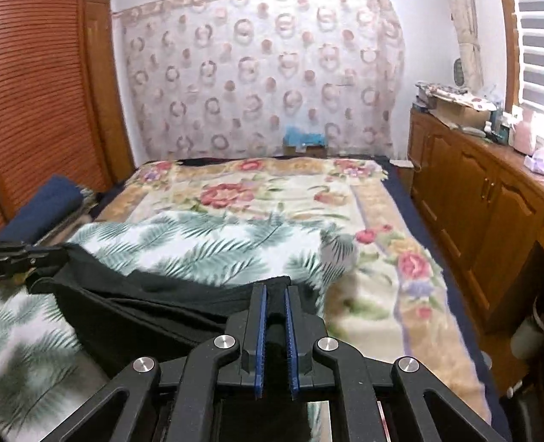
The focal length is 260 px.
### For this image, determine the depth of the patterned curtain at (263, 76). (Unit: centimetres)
181.1

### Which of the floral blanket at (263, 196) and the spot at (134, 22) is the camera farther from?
spot at (134, 22)

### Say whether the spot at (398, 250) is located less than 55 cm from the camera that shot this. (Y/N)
N

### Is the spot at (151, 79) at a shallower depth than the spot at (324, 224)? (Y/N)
N

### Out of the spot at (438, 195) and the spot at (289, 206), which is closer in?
spot at (289, 206)

